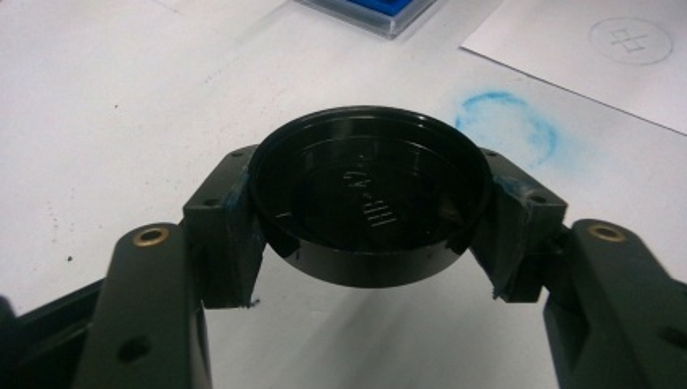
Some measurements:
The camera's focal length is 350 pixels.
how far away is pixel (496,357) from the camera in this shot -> 12.0 centimetres.
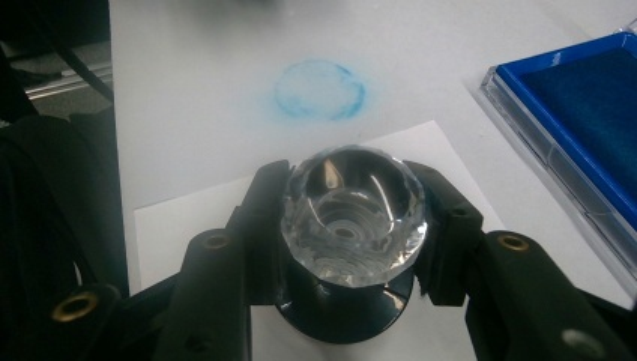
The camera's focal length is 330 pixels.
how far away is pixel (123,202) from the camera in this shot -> 14.5 centimetres.
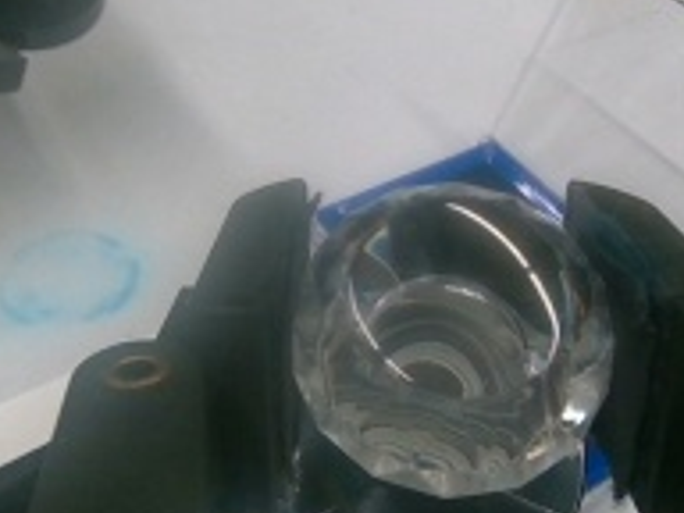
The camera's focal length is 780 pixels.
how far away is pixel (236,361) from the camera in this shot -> 7.8 centimetres.
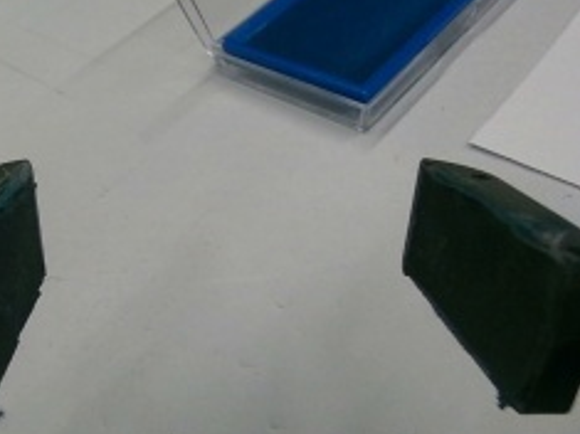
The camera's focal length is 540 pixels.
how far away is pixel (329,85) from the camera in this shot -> 23.1 centimetres.
